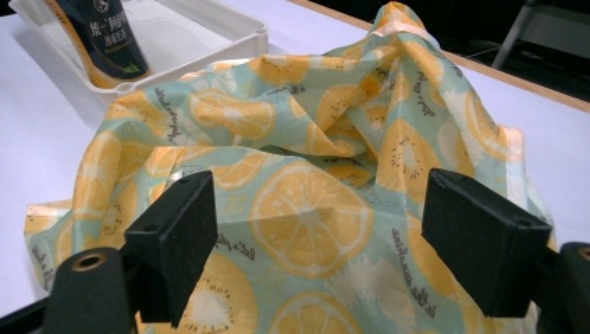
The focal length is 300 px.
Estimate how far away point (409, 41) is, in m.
0.175
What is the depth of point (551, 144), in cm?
27.6
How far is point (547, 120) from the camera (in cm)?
30.0
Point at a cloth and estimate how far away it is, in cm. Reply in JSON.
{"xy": [313, 202], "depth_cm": 12.3}
